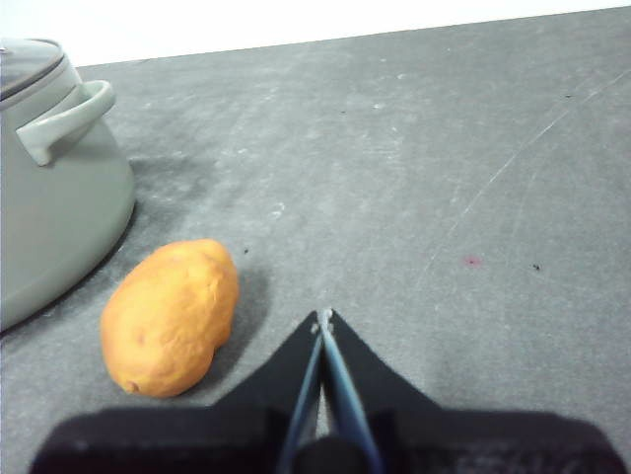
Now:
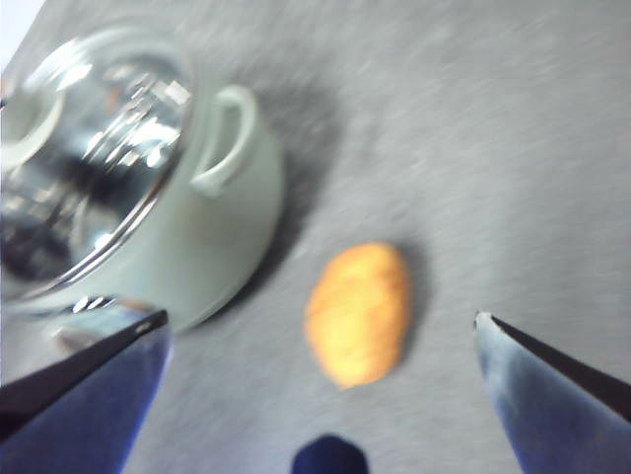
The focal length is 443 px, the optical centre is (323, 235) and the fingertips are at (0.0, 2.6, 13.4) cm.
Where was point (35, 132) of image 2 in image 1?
out of view
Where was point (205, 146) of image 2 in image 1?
[49, 110]
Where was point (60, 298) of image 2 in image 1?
out of view
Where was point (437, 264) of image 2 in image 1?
[275, 287]
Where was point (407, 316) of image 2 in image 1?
[231, 316]
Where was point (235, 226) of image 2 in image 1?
[67, 211]
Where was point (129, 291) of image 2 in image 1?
out of view
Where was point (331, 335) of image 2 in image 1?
[131, 309]
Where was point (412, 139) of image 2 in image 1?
[271, 197]
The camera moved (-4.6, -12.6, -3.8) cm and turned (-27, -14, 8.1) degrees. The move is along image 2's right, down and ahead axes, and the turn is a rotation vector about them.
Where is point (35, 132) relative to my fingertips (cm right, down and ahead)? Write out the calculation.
Match in image 1: out of view, so can't triangulate
Depth ~ 29.1 cm
Right of the camera ~ -18.7 cm
Down from the camera ~ -6.7 cm
Offset = (right, down, depth) - fingertips = (-18.7, -6.7, 29.1) - (0.0, 2.6, 13.4) = (-18.7, -9.3, 15.7) cm
Would the fingertips close on that exact spot? no
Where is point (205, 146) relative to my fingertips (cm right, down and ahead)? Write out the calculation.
Match in image 1: (49, 110)
Lens distortion: small
With the camera's turn undone = (49, 110) rotated by (27, 14, -8.1) degrees = (103, -91)
Parallax in y = -91 - 146 = -237 px
Pixels from centre = -91 - 235 = -326 px
Depth = (focal length * move down - pixels from centre * move ahead) / parallax = (443 * (-12.6) - (-326) * (-3.8)) / (-237) = (-5581.8 - 1238.8) / (-237) = -6820.6 / (-237) = 28.8 cm
Right of the camera = (x - centre x) * depth / focal length = (205 - 323) * 28.8 / 443 = -7.7 cm
Down from the camera = (y - centre y) * depth / focal length = (146 - 235) * 28.8 / 443 = -5.8 cm
Offset = (right, down, depth) - fingertips = (-7.7, -5.8, 28.8) - (0.0, 2.6, 13.4) = (-7.7, -8.4, 15.4) cm
Would the fingertips close on that exact spot? no
